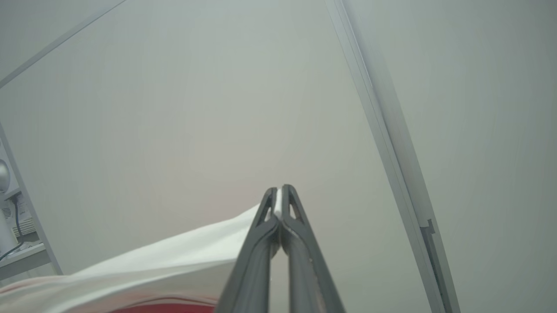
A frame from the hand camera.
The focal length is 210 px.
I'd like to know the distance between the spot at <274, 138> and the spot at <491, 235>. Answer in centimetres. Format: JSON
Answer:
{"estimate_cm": 51.3}
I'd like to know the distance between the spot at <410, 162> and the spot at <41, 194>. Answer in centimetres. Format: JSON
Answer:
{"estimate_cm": 90.9}
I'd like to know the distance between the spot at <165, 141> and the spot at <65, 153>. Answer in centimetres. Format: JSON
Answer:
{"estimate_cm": 27.5}
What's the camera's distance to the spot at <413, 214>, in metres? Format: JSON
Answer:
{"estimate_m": 0.467}
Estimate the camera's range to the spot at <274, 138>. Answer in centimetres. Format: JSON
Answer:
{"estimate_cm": 46.1}
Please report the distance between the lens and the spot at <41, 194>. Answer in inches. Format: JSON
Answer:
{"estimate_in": 21.2}
